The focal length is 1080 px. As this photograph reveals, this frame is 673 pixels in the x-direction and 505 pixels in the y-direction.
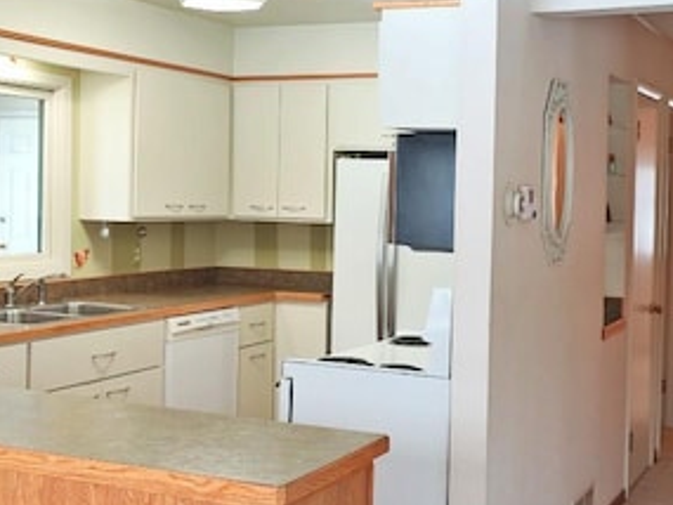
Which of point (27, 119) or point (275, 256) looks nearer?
point (27, 119)

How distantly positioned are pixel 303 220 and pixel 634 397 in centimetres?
198

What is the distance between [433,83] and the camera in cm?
348

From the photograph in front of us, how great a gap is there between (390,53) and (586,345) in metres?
1.51

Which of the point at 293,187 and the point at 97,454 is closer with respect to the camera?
the point at 97,454

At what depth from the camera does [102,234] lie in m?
5.64

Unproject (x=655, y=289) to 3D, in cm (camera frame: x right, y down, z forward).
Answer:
(178, 20, 592)

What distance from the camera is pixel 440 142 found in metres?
3.55

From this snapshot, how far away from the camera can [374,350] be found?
3.97 metres

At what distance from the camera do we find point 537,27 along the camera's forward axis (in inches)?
140

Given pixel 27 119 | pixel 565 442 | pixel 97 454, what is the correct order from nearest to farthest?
pixel 97 454 → pixel 565 442 → pixel 27 119

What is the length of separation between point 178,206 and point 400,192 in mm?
2295

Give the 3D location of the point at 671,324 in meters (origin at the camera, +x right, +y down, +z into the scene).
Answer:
(2.09, 0.45, 6.61)

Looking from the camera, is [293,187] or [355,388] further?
[293,187]

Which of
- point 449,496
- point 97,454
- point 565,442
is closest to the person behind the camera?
point 97,454

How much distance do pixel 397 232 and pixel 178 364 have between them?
1848mm

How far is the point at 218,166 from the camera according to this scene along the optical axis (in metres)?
5.98

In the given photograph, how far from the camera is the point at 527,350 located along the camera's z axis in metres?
3.59

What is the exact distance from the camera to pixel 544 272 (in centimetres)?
373

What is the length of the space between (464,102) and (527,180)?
41 cm

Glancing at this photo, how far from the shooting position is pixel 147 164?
5452 mm

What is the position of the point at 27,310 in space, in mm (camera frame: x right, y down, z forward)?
(-1394, 261, 4999)

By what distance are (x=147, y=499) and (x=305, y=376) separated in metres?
1.59
